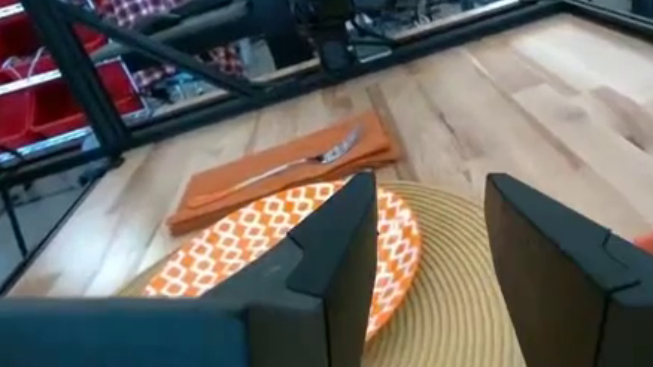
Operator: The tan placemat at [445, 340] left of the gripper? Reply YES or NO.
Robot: NO.
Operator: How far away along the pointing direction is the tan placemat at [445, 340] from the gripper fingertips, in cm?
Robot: About 11.9 centimetres.
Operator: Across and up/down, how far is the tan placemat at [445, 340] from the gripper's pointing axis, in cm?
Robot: 2.0 centimetres to the right; 16.3 centimetres down.
